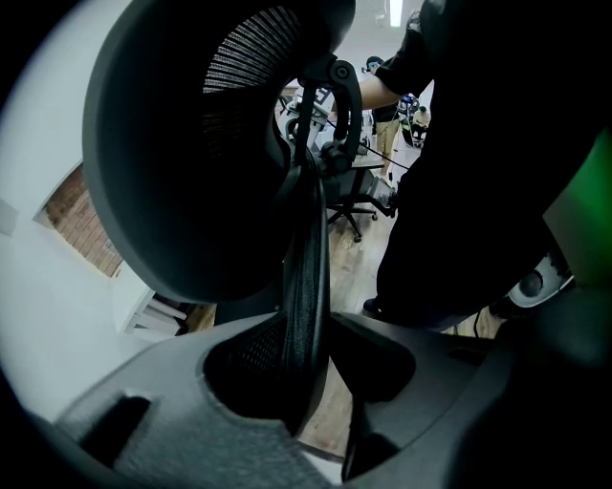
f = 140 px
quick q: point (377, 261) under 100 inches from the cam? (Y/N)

Y

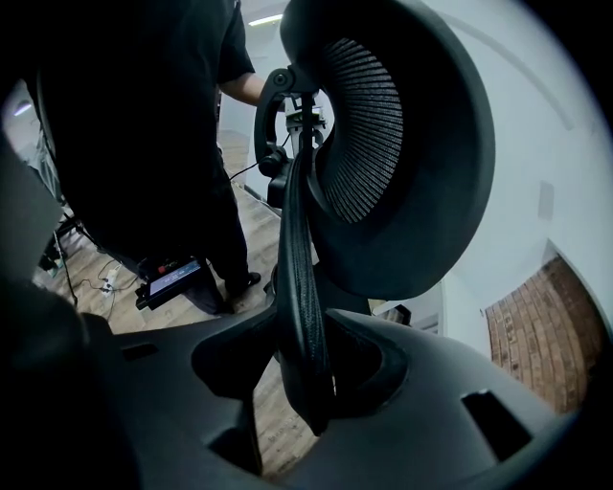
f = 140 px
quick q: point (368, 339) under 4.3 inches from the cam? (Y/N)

Y

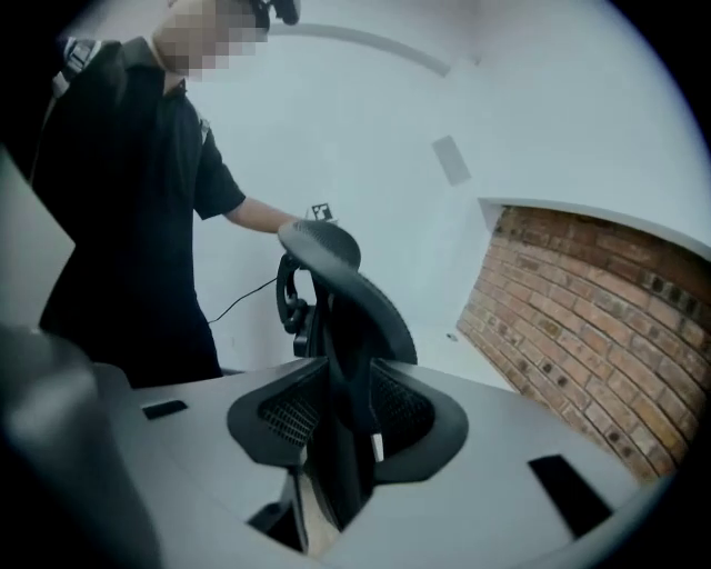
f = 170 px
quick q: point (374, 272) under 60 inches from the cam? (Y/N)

Y

